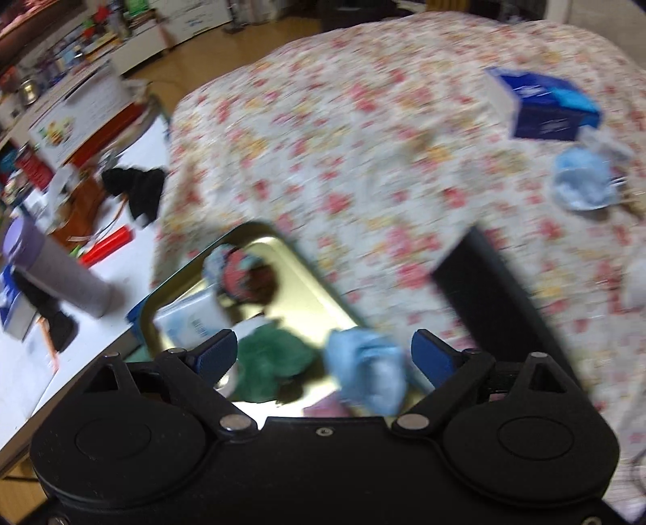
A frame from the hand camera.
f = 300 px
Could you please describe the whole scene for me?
A black two-jawed gripper with blue pads is above a bed with a floral cover. On the bed are a gold tray holding bunched cloths and other small items, a black rectangular object, a dark blue box and a crumpled light blue item. To the left is a cluttered white surface with a purple-topped tumbler, a red object and many other things.
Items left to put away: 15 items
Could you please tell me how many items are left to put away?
There are 15 items left to put away.
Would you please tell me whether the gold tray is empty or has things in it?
It has things in it
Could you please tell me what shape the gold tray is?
Rectangular with rounded corners
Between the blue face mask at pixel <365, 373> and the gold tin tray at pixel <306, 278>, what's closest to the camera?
The blue face mask
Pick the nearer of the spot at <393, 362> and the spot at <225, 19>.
The spot at <393, 362>
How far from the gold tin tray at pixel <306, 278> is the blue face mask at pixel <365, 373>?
About 12.7 centimeters
